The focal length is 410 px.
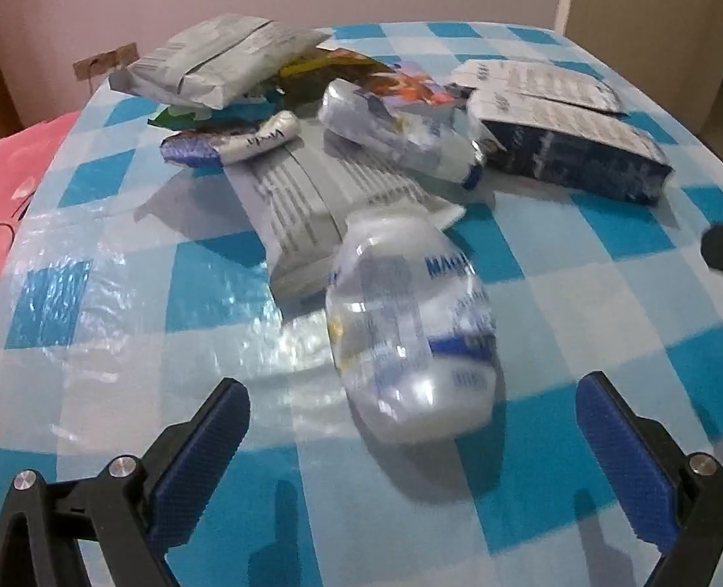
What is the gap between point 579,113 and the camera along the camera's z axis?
222mm

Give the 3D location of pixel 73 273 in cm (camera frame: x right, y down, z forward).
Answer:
(-16.6, -0.8, 18.9)

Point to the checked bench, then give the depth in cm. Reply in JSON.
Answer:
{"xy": [583, 468], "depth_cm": 12.7}

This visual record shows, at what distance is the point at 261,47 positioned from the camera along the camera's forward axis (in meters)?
0.205

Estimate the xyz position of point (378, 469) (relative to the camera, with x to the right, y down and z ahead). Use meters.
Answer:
(0.005, 0.062, 0.133)

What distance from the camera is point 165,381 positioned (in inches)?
6.04

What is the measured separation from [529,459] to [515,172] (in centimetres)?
16.8

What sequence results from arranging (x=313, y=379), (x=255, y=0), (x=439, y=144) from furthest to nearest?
(x=255, y=0)
(x=439, y=144)
(x=313, y=379)

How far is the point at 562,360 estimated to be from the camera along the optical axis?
15.4cm

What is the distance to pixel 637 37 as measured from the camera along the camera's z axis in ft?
2.887

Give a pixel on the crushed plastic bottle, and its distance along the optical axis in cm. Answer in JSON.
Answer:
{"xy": [411, 337], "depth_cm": 13.6}

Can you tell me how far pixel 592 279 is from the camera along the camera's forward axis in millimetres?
179

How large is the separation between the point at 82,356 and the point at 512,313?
0.662 ft

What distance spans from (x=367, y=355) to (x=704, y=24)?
66.82 inches

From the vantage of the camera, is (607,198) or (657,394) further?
(607,198)

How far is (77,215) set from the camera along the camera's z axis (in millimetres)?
218

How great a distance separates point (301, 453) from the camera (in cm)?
13.7

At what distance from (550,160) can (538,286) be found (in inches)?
3.45

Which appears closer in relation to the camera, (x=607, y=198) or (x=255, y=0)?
(x=607, y=198)
